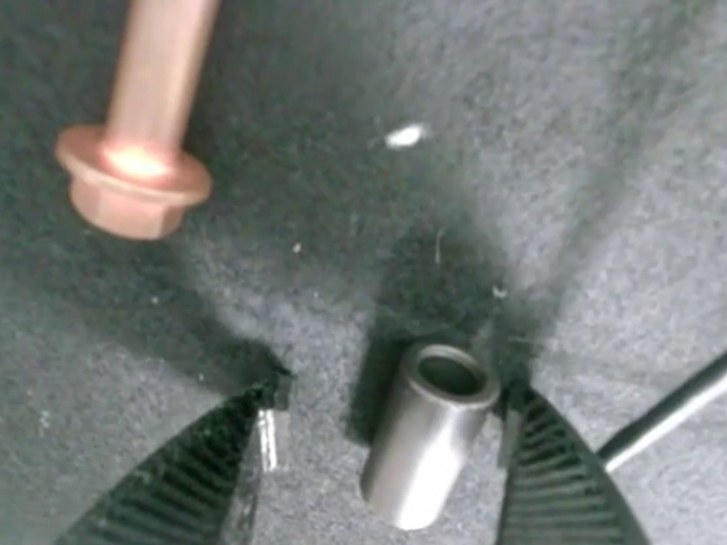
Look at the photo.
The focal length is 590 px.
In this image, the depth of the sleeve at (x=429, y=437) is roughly 12cm.
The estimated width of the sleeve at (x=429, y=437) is 2cm.
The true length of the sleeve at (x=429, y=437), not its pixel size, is 4cm.
